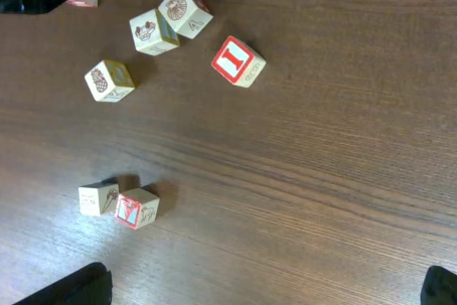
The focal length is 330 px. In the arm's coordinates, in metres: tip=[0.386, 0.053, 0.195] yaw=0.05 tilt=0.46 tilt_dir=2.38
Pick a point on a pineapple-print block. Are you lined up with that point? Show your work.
Pineapple-print block: at (110, 82)
Spot straight below the gripper: (341, 180)
Gap right in the image ≈ -0.224 m
Gap up in the image ≈ 0.090 m
Image right, in the arm's axes = (cos(yaw), sin(yaw)) = (cos(0.05), sin(0.05)) = (0.999, 0.050)
Image up, in the arm's axes = (-sin(yaw), cos(yaw)) = (-0.050, 0.999)
Move = gap right * image right + gap up * image up = -0.224 * (0.999, 0.050) + 0.090 * (-0.050, 0.999) = (-0.228, 0.079) m
Goal = tip + move = (0.386, 0.053) + (-0.228, 0.079) = (0.158, 0.132) m
Distance to move = sqrt((-0.228)^2 + 0.079^2) = 0.241 m
Lined up (within 0.02 m)? 0.241 >= 0.02, so no
